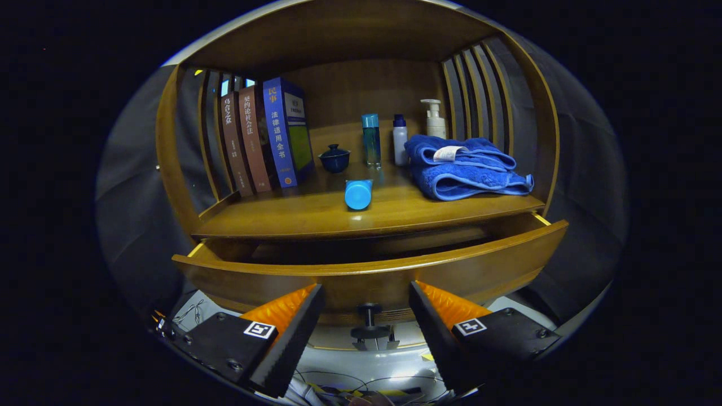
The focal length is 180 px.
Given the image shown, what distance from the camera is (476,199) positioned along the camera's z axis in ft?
0.673

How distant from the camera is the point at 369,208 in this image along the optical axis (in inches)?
8.69

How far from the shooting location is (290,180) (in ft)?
1.149

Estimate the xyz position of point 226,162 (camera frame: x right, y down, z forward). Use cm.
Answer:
(-29.4, -11.7, 29.8)

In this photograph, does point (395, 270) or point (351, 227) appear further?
point (351, 227)

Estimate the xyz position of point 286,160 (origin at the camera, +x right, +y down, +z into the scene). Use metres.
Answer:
(-0.157, -0.114, 0.333)

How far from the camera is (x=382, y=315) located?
14.0 centimetres

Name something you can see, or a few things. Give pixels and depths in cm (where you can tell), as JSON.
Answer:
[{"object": "part-open brown wooden drawer", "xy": [372, 276], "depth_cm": 12.6}, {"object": "small dark knob", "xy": [368, 324]}]

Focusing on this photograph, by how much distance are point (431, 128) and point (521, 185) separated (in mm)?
273

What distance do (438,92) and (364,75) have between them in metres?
0.219

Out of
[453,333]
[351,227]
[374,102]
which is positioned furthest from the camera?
[374,102]

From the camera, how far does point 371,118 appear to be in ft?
1.158

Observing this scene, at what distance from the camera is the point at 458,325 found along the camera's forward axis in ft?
0.212

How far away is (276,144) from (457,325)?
39.4 cm

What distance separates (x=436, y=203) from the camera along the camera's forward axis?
210mm

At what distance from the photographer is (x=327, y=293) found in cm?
13.3

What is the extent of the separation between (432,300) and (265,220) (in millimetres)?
222

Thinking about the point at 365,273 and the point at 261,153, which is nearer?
the point at 365,273
